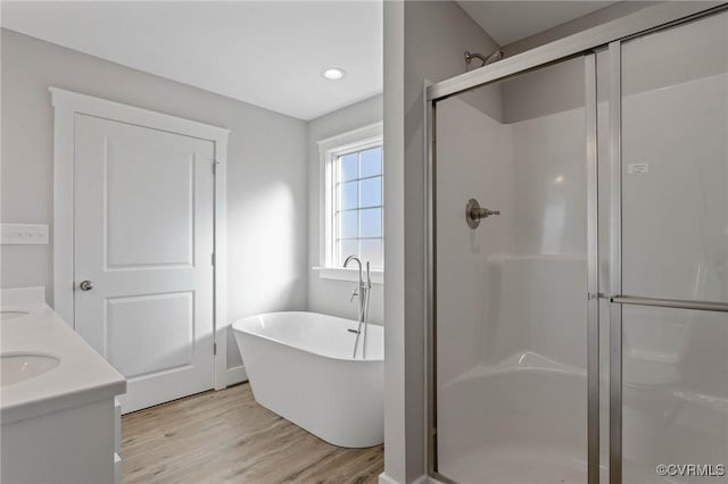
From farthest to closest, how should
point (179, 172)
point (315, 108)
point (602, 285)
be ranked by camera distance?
point (315, 108) → point (179, 172) → point (602, 285)

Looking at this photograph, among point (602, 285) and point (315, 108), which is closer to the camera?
point (602, 285)

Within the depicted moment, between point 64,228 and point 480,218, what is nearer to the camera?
point 480,218

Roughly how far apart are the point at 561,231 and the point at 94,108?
9.70 feet

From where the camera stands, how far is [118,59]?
2566mm

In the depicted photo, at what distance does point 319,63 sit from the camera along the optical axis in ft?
8.58

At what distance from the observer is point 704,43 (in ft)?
3.94

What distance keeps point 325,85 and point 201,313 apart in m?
2.03

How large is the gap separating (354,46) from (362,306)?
1766mm

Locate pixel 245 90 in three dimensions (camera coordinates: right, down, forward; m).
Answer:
(-0.95, -1.21, 3.06)

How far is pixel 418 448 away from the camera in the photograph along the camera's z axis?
175 centimetres

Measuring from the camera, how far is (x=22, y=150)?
7.45 feet

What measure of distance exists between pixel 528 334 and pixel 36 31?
3330mm

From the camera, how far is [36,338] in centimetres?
115

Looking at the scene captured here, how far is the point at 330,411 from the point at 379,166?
1.97 metres

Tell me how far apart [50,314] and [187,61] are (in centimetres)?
183

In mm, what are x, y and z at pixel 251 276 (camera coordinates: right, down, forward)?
(-985, 305, 3375)

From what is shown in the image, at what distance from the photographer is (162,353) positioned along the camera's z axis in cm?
282

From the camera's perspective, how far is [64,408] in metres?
0.69

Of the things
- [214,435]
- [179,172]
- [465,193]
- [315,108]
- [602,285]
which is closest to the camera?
[602,285]

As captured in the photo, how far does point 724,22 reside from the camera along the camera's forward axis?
3.75 feet

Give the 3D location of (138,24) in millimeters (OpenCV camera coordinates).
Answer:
(-1278, -1232, 2172)

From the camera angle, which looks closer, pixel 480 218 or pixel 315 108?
pixel 480 218
